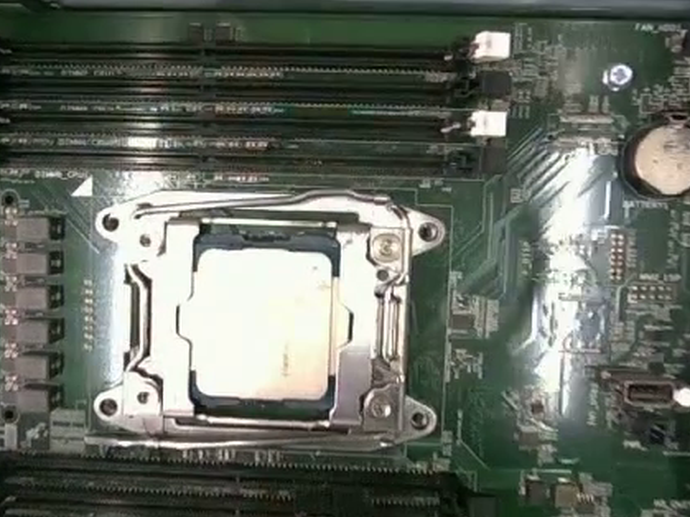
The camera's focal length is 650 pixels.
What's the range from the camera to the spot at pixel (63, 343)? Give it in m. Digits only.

0.20

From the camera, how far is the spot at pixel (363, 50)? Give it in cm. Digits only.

19

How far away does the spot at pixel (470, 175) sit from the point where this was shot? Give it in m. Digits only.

0.20

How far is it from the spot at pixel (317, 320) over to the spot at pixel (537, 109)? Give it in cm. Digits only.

9

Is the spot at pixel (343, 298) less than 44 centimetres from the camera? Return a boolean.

true

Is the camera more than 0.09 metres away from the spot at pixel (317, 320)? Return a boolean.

true

